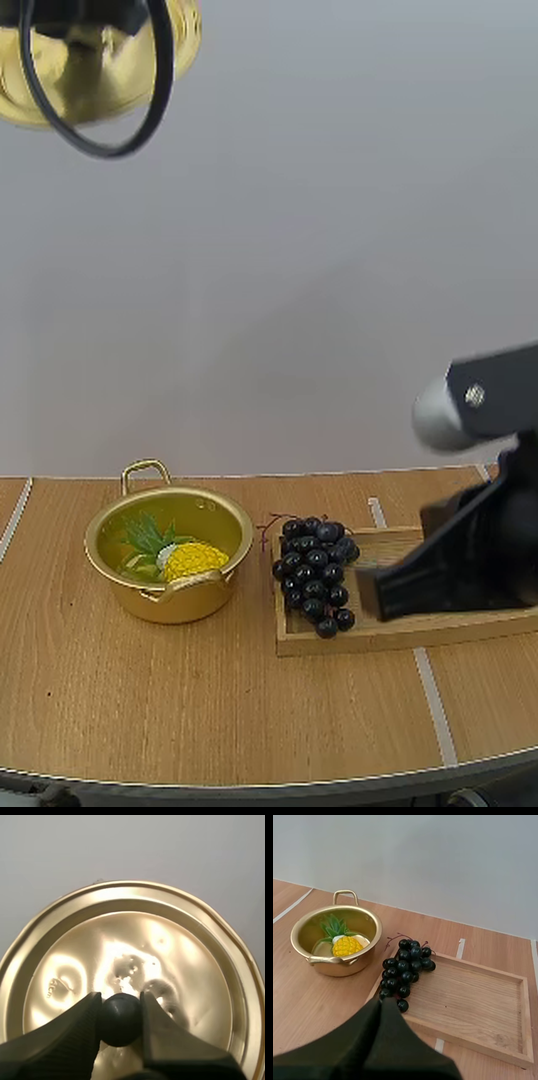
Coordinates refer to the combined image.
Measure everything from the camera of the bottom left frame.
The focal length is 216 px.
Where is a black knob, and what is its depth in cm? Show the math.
Pixel: (121, 1020)
Opposite edges: (119, 993), (119, 1046)
Apparent size = 1046 - 993 = 53 px
Actual size ≈ 2.7 cm
Depth = focal length · actual size / apparent size = 216 · 2.7 / 53 = 11.0 cm
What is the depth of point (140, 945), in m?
0.141
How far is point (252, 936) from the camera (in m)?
0.419
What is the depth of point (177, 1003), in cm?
13.2
